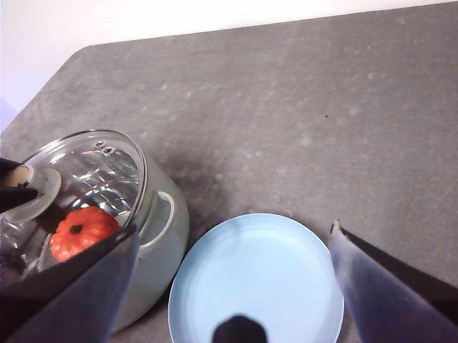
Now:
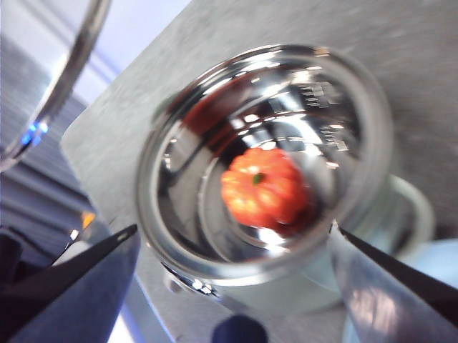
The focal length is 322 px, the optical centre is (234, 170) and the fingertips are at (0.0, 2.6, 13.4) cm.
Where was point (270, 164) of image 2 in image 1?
[85, 217]
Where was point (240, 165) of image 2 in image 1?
[62, 226]
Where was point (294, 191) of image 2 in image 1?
[106, 229]
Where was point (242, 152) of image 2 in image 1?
[64, 218]
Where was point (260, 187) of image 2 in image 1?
[80, 234]
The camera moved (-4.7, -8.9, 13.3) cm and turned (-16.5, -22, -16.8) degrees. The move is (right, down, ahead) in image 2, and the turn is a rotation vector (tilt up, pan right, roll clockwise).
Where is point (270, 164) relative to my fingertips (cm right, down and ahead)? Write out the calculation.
Same point in image 1: (85, 217)
Lens distortion: small
Without the rotation = (85, 217) rotated by (16.5, 22, 16.8) degrees = (223, 99)
Parallax in y = 99 - 164 = -65 px
Pixels from centre = 99 - 170 = -71 px
Depth = (focal length × move down - pixels from centre × move ahead) / parallax = (322 × (-8.9) - (-71) × 13.3) / (-65) = (-2865.8 - (-944.3)) / (-65) = -1921.5 / (-65) = 29.6 cm
Right of the camera = (x - centre x) × depth / focal length = (270 - 234) × 29.6 / 322 = 3.3 cm
Down from the camera = (y - centre y) × depth / focal length = (164 - 170) × 29.6 / 322 = -0.6 cm
From the fingertips = (right, down, depth) - fingertips = (3.3, -0.6, 29.6) - (0.0, 2.6, 13.4) = (3.3, -3.2, 16.2) cm
Between the fingers? no
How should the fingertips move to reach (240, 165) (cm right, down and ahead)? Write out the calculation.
Same point in image 1: (62, 226)
Lens distortion: small
Without the rotation = (62, 226) rotated by (16.5, 22, 16.8) degrees = (203, 102)
Parallax in y = 102 - 165 = -63 px
Pixels from centre = 102 - 170 = -68 px
Depth = (focal length × move down - pixels from centre × move ahead) / parallax = (322 × (-8.9) - (-68) × 13.3) / (-63) = (-2865.8 - (-904.4)) / (-63) = -1961.4 / (-63) = 31.1 cm
Right of the camera = (x - centre x) × depth / focal length = (240 - 234) × 31.1 / 322 = 0.6 cm
Down from the camera = (y - centre y) × depth / focal length = (165 - 170) × 31.1 / 322 = -0.5 cm
From the fingertips = (right, down, depth) - fingertips = (0.6, -0.5, 31.1) - (0.0, 2.6, 13.4) = (0.6, -3.1, 17.7) cm
Between the fingers? no
